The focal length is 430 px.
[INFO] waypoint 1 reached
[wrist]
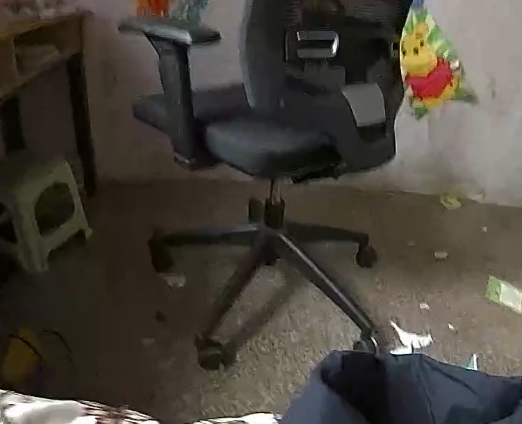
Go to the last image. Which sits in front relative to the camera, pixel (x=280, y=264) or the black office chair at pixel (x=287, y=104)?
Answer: the black office chair at pixel (x=287, y=104)
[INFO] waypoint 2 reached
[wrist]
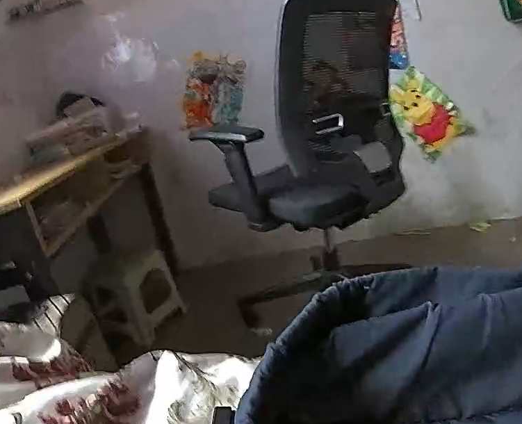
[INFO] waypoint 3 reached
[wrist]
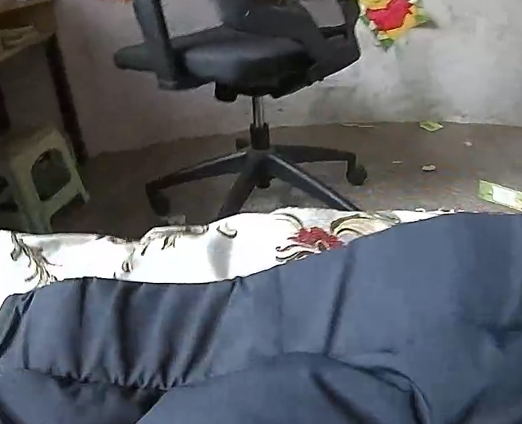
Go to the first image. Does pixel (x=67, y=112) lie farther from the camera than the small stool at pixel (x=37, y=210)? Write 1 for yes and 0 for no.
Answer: 1
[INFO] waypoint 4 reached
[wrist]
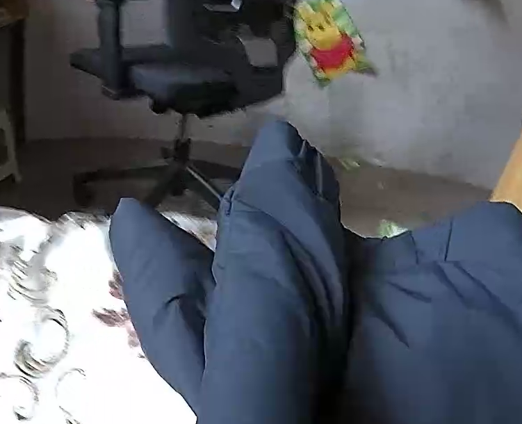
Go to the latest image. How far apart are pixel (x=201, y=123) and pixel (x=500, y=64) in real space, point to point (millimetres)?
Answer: 1569 millimeters
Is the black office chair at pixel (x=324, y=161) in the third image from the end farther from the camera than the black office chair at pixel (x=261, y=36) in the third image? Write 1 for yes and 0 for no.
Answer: 1
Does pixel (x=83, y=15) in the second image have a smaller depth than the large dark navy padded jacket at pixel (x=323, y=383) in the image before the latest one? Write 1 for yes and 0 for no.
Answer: 0
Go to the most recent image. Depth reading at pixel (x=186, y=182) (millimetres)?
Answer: 1224 millimeters
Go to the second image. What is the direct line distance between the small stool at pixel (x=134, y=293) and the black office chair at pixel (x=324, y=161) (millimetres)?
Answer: 855 millimeters
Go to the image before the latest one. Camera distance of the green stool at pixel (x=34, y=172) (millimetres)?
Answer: 1204 millimeters
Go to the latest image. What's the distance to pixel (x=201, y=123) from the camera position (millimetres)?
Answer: 1868 millimeters
